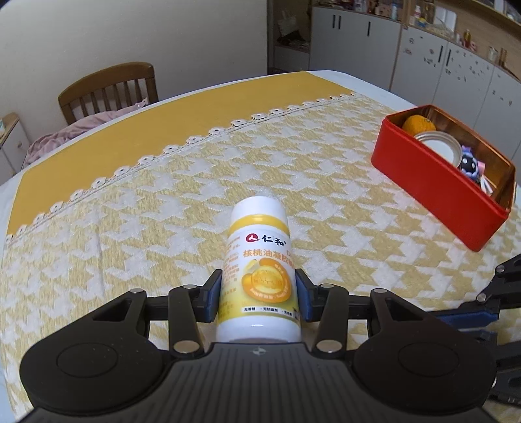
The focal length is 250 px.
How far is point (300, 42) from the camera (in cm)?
231.7
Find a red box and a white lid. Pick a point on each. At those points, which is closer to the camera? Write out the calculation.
Red box: pixel (427, 169), depth: about 21.0 cm
White lid: pixel (268, 206), depth: about 16.9 cm
Depths: 16.9 < 21.0
Answer: white lid
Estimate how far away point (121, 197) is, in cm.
24.4
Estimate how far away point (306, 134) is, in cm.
32.1
